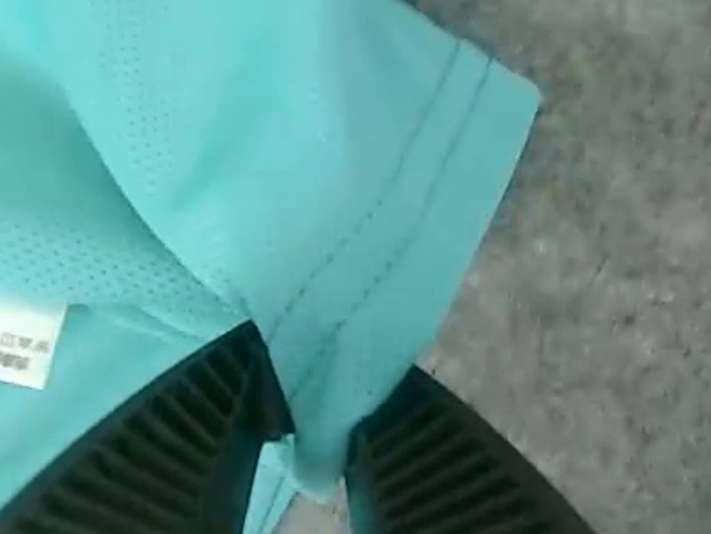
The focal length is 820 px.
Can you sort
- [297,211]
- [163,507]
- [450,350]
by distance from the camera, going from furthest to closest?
[450,350] > [297,211] > [163,507]

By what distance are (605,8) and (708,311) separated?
72mm

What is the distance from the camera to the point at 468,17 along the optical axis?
0.512ft

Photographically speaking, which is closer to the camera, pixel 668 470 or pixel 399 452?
pixel 399 452

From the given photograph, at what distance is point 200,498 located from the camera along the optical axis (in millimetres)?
94

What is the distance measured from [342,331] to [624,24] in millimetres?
86

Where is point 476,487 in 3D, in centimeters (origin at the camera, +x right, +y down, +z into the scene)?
(1.4, 2.5, 9.8)

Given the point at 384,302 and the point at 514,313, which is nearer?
the point at 384,302

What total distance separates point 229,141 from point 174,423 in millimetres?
42

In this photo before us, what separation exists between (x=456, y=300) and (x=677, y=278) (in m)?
0.048

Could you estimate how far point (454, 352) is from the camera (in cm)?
18.6

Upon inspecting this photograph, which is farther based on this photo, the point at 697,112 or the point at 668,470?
the point at 668,470

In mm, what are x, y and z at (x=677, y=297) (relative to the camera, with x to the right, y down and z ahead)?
(70, 6, 180)

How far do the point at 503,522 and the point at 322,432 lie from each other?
33 mm

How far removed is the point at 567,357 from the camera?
18.6 centimetres

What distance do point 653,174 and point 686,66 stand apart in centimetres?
2.3

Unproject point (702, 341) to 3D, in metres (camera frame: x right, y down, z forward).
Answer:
(0.077, 0.016, 0.185)

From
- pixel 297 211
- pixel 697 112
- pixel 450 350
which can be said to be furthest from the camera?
pixel 450 350

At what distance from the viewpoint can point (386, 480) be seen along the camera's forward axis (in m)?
0.101

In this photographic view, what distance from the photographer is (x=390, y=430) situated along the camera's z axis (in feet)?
0.360

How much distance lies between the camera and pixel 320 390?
4.68 inches

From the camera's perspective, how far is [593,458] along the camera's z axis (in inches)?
7.77

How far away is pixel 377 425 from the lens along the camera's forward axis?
0.367 ft
